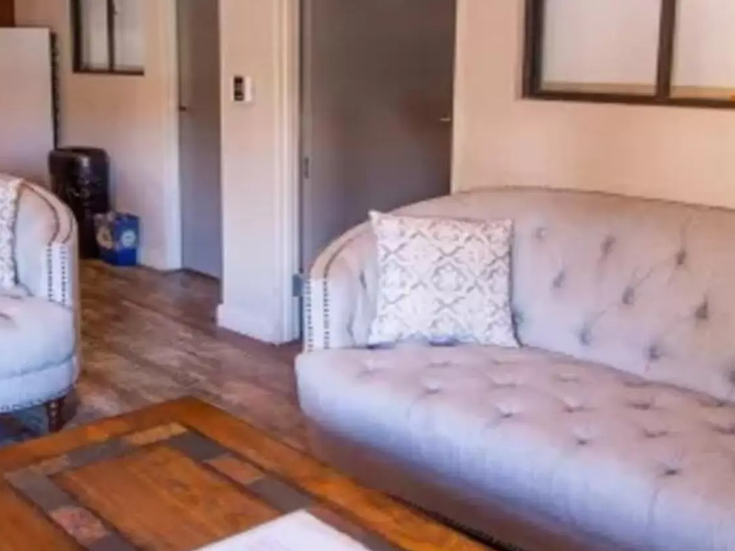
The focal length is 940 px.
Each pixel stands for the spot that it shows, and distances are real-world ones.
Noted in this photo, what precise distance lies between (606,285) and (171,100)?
3253mm

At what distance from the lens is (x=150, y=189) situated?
5547 mm

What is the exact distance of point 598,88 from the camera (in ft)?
10.0

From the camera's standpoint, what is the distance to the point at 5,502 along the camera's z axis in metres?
1.75

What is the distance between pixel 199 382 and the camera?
3755 mm

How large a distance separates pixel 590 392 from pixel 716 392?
1.05 feet

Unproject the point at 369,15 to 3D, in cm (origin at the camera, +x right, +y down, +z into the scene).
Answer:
(0, -123, 438)

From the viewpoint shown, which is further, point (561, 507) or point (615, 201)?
point (615, 201)

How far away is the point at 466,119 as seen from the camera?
332 centimetres

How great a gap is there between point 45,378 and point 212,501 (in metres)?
1.47

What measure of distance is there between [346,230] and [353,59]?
81 centimetres

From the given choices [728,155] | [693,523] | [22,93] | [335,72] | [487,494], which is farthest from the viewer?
[22,93]

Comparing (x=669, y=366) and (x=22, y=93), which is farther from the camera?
(x=22, y=93)

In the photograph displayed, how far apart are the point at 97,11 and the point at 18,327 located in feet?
11.5

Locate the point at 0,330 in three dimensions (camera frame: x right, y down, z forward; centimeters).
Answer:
(-118, 18, 291)

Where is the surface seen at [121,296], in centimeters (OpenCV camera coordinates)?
(-134, 11, 498)

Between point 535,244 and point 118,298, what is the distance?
109 inches

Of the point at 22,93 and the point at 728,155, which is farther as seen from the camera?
the point at 22,93

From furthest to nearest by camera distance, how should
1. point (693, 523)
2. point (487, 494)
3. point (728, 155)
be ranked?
point (728, 155), point (487, 494), point (693, 523)

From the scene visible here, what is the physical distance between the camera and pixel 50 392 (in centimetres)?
310

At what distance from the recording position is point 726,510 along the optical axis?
193cm

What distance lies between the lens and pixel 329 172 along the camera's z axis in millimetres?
4397

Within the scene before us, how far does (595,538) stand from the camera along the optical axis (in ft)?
7.04
